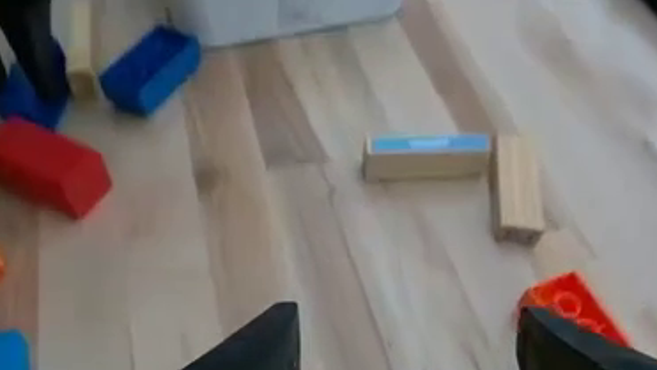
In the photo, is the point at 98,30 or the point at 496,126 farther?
the point at 98,30

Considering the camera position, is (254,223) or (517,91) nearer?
(254,223)

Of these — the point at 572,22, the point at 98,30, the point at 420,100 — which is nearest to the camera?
the point at 420,100

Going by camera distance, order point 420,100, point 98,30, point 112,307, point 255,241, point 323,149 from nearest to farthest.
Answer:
1. point 112,307
2. point 255,241
3. point 323,149
4. point 420,100
5. point 98,30

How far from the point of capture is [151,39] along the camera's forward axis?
396 mm

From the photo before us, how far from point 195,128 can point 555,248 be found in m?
0.24

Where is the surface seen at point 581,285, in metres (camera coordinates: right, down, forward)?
(0.132, 0.052, 0.287)

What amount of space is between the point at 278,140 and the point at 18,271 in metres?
0.17

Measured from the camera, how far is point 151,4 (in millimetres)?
461

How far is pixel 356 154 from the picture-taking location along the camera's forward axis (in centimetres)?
37.0

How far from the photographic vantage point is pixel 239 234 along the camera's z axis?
1.071 feet

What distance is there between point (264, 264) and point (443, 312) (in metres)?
0.10

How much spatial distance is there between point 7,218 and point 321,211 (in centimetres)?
17.5

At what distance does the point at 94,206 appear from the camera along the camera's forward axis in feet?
1.10

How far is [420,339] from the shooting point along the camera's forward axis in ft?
0.95

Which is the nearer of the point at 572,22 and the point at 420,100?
the point at 420,100

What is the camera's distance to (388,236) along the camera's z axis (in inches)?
13.00

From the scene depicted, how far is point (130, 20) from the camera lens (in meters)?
0.45

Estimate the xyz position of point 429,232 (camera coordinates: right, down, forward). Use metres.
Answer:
(0.060, 0.028, 0.332)

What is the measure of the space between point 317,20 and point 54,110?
0.19m

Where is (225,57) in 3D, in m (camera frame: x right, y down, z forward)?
(-0.073, -0.091, 0.425)

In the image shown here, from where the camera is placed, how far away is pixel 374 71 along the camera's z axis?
0.42 metres

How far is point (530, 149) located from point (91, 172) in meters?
0.26
